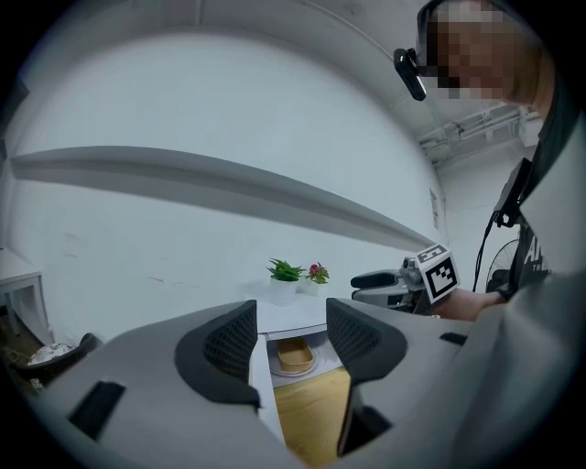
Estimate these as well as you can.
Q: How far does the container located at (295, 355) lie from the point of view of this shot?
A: about 429 millimetres
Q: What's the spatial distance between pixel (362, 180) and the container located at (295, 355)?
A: about 916 millimetres
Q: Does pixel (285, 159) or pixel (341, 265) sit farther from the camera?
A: pixel (341, 265)
